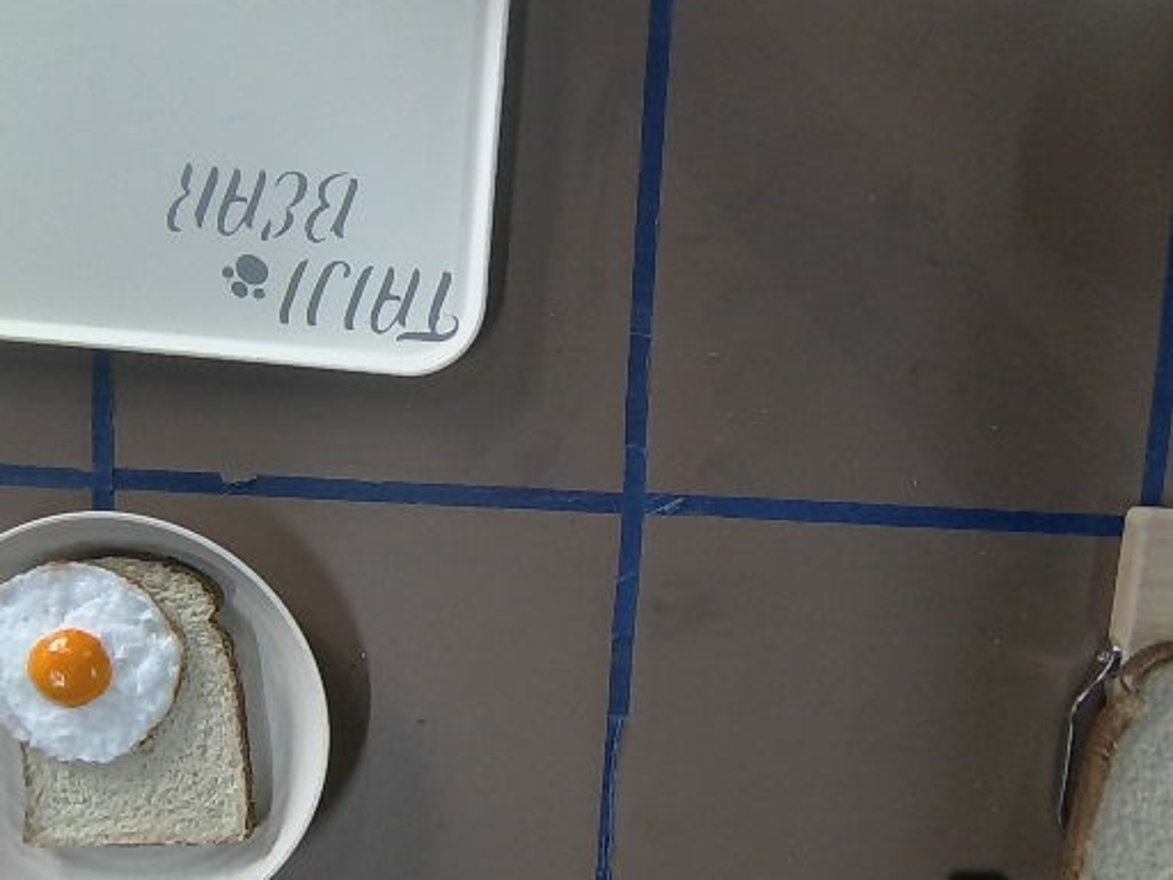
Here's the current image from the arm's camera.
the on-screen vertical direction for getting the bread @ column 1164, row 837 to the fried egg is up
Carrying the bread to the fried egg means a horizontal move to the left in the frame.
